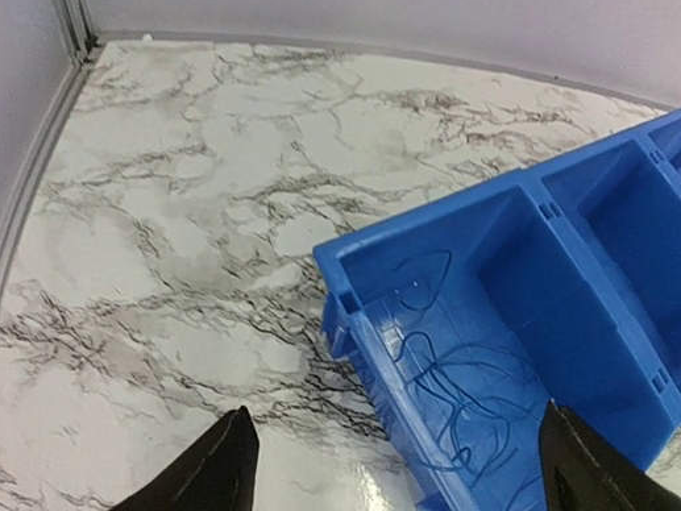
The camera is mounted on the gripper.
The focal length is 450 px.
Along the direction of approach, how far does the blue bin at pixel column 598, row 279 lie ahead of the tips? Round it. Don't use digits.
fifteen centimetres

Is the gripper to the left of the blue bin in the image? (Y/N)
Y

